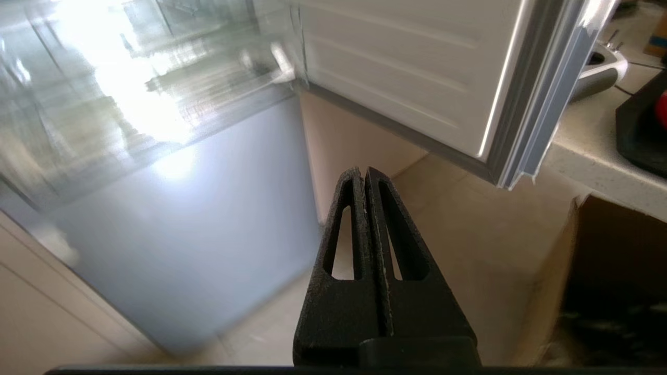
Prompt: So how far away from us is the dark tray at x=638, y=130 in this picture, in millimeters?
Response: Around 429 mm.

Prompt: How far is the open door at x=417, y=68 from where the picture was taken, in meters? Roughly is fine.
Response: Around 0.47 m.

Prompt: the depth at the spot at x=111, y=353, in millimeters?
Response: Around 988 mm.

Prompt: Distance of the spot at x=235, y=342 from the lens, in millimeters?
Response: Around 1133 mm.

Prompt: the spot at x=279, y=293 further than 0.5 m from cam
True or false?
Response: True.

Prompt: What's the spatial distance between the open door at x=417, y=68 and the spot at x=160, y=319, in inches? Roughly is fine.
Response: Around 36 in.

